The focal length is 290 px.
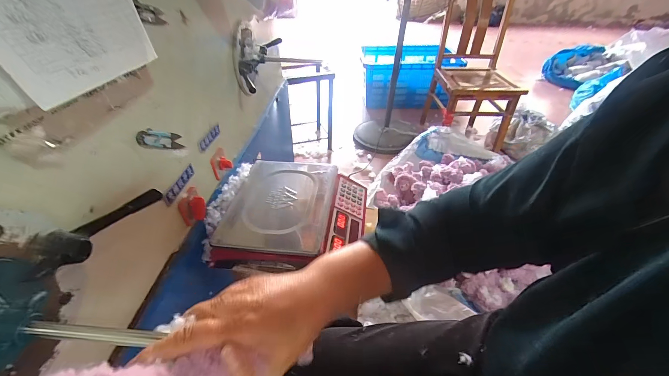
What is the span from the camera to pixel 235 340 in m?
0.221

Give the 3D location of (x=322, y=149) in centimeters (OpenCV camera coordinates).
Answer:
(-7.6, -23.9, 183.1)

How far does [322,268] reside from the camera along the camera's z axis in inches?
11.22

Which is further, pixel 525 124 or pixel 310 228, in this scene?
pixel 525 124

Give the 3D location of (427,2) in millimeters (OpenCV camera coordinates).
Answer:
(475, -949, 1495)

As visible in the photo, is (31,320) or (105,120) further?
(105,120)

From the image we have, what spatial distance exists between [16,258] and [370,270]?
33.8 centimetres

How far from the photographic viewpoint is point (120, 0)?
33.9 cm

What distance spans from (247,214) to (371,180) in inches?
41.23

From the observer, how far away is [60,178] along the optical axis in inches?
12.93

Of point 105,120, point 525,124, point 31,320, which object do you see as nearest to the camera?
point 31,320

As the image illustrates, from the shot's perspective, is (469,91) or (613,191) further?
(469,91)

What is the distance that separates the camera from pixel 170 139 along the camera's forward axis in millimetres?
504

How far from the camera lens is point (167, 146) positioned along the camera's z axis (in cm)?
50.2

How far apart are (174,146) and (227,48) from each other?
308 mm

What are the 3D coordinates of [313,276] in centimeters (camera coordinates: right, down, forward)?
(-2.0, 8.4, 27.6)

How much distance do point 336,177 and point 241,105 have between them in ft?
1.098

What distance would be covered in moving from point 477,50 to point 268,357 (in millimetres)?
2181

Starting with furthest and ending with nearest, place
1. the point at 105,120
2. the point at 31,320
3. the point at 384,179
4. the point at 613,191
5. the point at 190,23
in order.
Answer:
the point at 384,179 → the point at 190,23 → the point at 105,120 → the point at 31,320 → the point at 613,191

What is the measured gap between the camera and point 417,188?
1.239 metres

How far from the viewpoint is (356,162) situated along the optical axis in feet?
5.763

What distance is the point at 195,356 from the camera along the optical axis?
212 millimetres

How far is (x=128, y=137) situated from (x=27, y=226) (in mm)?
183
